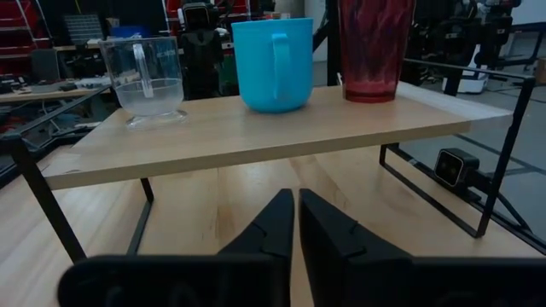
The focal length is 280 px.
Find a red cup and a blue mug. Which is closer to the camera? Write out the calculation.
Red cup: at (374, 20), depth ≈ 29.1 cm
Blue mug: at (274, 42), depth ≈ 24.7 cm
Compare the depths: 24.7 < 29.1
Closer: blue mug
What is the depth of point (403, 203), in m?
0.400
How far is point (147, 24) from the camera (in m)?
4.336
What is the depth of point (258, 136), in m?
0.247
